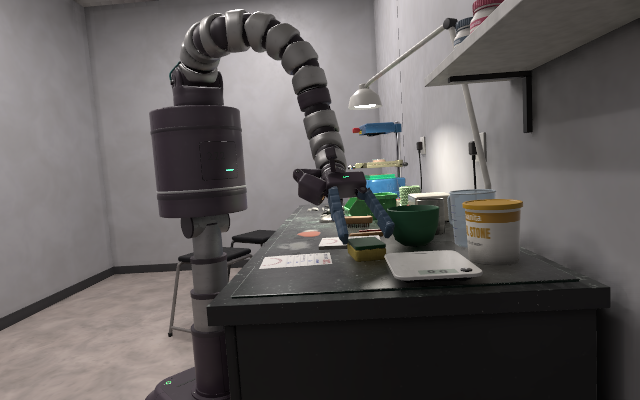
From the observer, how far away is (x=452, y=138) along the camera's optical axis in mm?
1441

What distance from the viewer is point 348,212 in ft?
4.480

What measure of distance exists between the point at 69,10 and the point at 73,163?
4.541ft

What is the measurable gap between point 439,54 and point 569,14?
1.099 meters

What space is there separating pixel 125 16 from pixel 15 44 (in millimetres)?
1105

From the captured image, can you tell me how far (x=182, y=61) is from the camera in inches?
48.07

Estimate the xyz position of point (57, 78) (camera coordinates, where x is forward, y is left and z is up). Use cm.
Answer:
(336.7, 221.7, 102.6)

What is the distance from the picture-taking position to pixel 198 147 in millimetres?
1208

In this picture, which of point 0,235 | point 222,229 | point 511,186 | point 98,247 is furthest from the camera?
point 98,247

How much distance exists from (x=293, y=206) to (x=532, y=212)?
3.088 m

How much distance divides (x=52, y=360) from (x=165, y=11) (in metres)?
3.094

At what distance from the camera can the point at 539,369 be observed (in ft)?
2.002

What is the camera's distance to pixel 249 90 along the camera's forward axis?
3793 mm

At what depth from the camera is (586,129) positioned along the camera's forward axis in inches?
26.30

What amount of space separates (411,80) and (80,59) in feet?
10.486

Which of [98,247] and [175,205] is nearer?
[175,205]

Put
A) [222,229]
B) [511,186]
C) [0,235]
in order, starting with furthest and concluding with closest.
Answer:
[0,235] > [222,229] > [511,186]

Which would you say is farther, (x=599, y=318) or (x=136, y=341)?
(x=136, y=341)

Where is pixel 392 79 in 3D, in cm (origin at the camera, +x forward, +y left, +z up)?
(279.7, -50.9, 84.6)

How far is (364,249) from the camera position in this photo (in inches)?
31.63

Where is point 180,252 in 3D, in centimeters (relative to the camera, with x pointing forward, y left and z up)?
(396.7, 138.9, -52.3)

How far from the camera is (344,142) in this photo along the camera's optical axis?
3798 mm

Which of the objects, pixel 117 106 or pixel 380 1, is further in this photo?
pixel 117 106
